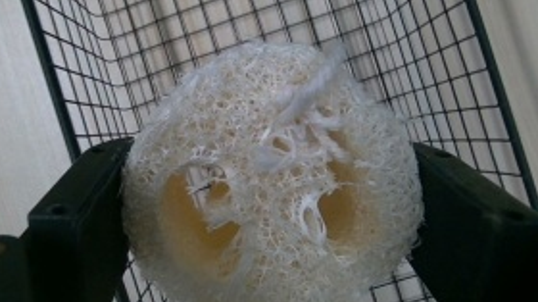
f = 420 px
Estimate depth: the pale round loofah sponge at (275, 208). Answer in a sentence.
From where the picture was taken, the pale round loofah sponge at (275, 208) is about 0.071 metres away.

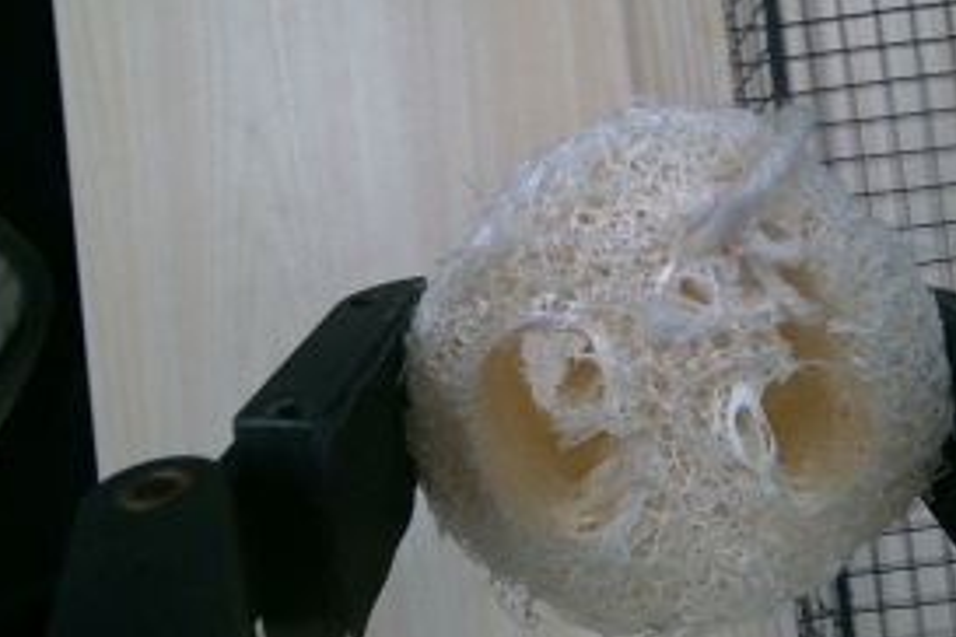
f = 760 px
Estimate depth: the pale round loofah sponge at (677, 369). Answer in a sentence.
From where the picture was taken, the pale round loofah sponge at (677, 369) is about 0.071 metres away.

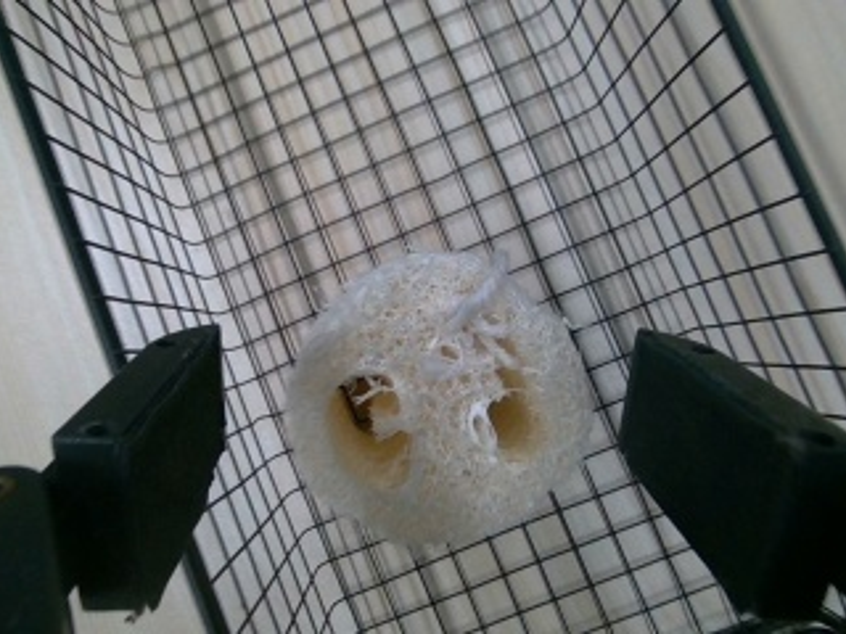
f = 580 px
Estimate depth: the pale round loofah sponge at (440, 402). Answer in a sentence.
From where the picture was taken, the pale round loofah sponge at (440, 402) is about 0.115 metres away.

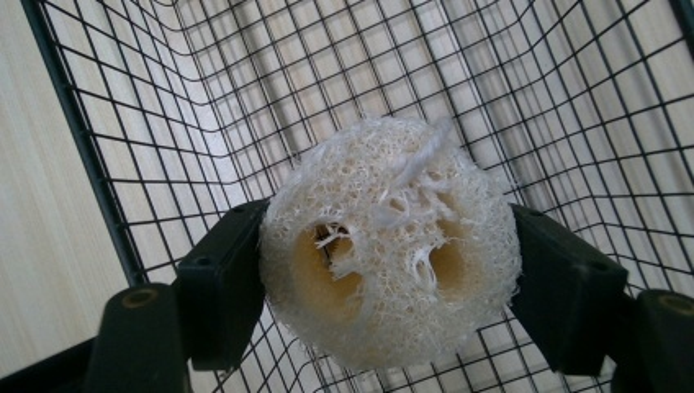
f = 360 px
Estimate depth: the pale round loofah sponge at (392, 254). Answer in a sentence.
From where the picture was taken, the pale round loofah sponge at (392, 254) is about 0.071 metres away.

